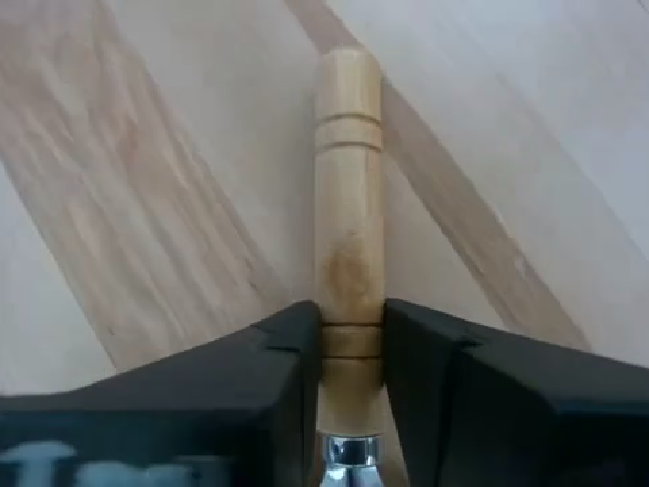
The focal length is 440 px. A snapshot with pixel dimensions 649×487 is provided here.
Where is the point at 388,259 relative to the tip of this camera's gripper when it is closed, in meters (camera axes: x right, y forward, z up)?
(0.012, 0.004, 0.016)

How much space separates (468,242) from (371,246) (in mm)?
31

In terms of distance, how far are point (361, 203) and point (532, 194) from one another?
0.050 metres

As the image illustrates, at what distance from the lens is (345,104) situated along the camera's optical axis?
0.343ft

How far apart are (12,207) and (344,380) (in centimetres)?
9.4

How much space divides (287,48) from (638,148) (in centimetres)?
10.1

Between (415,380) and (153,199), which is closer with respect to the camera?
(415,380)

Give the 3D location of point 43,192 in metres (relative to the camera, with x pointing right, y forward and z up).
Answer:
(-0.073, 0.110, 0.013)

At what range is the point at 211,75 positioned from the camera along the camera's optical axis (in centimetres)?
11.8

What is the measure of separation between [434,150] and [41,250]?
0.106 m

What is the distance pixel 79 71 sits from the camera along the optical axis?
0.379ft

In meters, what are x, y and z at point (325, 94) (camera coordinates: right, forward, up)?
(0.000, 0.107, 0.036)

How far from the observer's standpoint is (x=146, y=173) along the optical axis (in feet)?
0.369

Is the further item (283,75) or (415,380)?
(283,75)

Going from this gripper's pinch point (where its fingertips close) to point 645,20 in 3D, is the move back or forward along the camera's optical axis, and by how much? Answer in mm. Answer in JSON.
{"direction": "forward", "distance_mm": 21}

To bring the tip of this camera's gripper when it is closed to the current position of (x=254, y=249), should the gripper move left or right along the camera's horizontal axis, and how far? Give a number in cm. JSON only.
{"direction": "left", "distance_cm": 2.3}

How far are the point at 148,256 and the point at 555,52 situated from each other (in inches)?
4.94

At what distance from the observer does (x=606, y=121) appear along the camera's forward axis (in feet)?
0.409

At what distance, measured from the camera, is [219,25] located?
0.120 metres

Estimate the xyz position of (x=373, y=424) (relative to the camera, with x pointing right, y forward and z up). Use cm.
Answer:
(1.1, 9.5, -3.9)

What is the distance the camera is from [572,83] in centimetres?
12.6

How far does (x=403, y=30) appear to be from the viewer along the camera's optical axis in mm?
124

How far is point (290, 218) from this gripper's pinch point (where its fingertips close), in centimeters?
3.0

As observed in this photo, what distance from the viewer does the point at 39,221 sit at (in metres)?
0.109

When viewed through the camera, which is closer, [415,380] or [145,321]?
[415,380]
